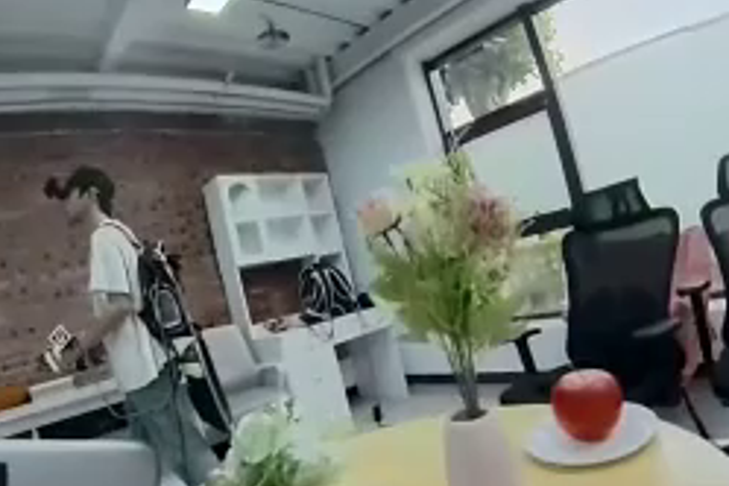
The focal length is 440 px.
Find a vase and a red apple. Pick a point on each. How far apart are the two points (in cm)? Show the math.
Vase: at (478, 452), depth ≈ 29.6 cm
Red apple: at (589, 399), depth ≈ 44.4 cm
Gap across the image ≈ 15.6 cm
Depth gap = 44.4 - 29.6 = 14.8 cm
Distance = √(gap across the image² + depth gap²) = √(15.6² + 14.8²) = 21.5 cm
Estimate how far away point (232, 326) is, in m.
2.872
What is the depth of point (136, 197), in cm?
274.0
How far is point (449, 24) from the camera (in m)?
2.902
